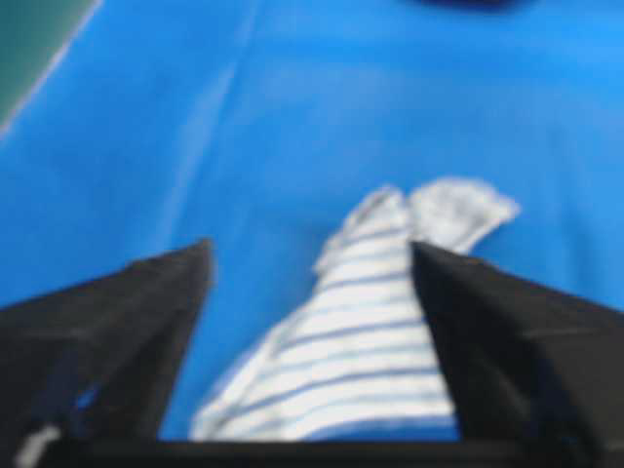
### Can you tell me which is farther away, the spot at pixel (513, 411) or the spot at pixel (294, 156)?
the spot at pixel (294, 156)

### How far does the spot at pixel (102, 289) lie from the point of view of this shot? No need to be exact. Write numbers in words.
twelve centimetres

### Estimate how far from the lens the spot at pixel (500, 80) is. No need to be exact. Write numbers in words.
fifty-three centimetres

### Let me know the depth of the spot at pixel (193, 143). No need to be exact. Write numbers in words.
forty-nine centimetres

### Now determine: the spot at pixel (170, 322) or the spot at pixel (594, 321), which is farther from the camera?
the spot at pixel (170, 322)

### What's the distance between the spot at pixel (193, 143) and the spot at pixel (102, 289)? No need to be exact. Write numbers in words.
thirty-eight centimetres

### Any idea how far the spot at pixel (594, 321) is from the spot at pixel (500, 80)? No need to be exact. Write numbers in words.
forty-seven centimetres

